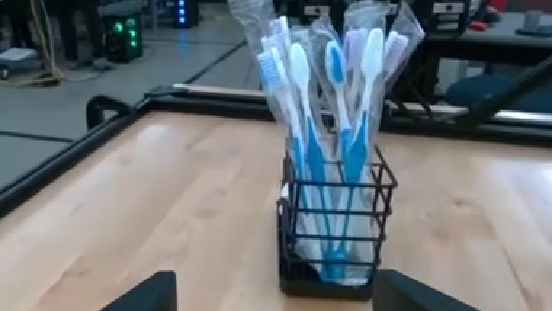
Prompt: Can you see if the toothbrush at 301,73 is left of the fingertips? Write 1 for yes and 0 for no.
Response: 0

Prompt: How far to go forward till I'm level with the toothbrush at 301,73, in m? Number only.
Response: 0.247

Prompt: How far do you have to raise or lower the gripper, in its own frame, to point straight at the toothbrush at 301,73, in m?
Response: up: 0.029

